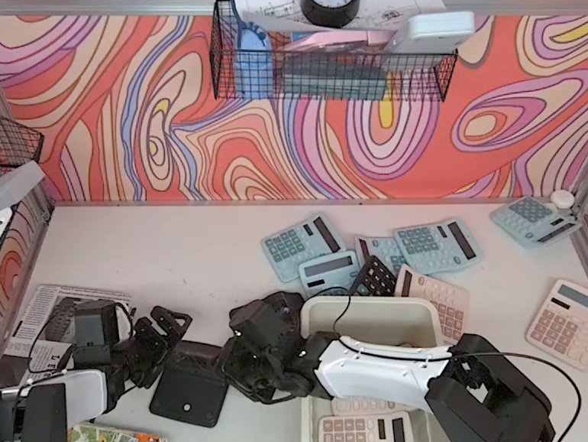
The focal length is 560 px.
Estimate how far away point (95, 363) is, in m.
0.758
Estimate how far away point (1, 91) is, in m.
1.034
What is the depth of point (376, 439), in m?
0.872
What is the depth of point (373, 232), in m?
1.156
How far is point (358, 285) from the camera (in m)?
0.991
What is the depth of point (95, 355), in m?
0.756
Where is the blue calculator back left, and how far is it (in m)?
(289, 248), 1.131 m
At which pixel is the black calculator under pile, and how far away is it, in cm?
(378, 277), 102.4 cm
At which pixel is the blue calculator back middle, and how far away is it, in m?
(428, 247), 1.114 m
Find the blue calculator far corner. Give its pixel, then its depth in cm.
(528, 220), 117.0 cm
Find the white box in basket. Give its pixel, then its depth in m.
(446, 29), 0.718 m
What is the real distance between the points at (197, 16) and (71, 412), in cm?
68.5
